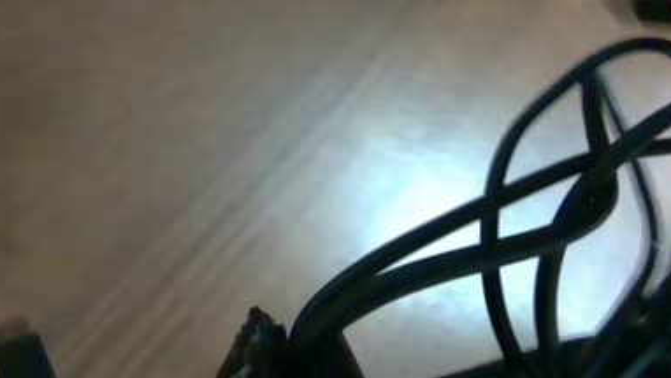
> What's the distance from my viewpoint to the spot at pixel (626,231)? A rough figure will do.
17 in
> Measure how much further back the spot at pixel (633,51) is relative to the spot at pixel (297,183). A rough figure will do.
6 in
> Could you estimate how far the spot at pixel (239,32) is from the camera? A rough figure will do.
11 in
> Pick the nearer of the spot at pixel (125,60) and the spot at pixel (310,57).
The spot at pixel (125,60)
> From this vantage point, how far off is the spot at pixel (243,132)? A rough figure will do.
11 in
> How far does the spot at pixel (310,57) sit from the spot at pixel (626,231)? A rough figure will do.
11 in
